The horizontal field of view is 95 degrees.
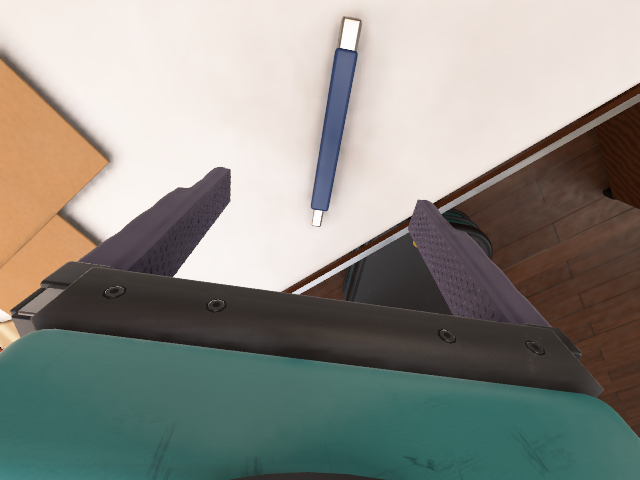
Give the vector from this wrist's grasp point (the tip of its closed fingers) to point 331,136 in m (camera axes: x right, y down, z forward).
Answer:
(0.008, -0.061, 0.046)

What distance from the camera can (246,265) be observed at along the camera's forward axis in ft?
1.109

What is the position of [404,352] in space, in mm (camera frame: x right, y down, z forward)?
(20, 26, 68)

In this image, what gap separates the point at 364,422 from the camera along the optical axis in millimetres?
52

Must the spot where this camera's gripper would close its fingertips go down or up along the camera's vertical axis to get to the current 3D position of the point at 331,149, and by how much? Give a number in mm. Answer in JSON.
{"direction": "up", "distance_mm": 51}

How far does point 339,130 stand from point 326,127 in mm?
11

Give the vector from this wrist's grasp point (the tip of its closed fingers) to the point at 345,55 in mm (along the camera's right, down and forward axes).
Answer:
(17, -112, 17)

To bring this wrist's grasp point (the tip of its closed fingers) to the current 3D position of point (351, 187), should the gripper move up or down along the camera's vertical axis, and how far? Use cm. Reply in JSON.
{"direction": "up", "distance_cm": 2.4}

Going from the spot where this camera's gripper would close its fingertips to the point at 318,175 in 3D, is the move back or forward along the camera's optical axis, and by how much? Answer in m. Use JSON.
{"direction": "forward", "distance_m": 0.063}

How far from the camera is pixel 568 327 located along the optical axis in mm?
1587

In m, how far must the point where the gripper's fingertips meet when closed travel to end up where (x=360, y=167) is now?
0.092

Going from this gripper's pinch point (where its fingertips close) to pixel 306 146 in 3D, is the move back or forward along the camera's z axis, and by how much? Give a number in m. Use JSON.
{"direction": "forward", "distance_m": 0.066}

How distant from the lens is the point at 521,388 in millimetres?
65

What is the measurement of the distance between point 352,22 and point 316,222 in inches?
6.54

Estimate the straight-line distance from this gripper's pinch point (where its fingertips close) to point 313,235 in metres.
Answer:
0.114

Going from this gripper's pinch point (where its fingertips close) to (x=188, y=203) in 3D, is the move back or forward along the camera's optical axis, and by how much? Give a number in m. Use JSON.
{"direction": "back", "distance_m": 0.065}

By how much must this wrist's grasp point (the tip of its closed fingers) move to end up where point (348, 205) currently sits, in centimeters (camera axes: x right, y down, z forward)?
(2.7, -0.7, 9.3)

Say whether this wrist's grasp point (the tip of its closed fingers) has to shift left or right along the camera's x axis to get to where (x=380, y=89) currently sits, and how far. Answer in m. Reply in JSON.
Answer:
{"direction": "right", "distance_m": 0.049}

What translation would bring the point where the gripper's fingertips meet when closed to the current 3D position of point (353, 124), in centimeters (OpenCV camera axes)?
(2.8, -7.5, 5.6)
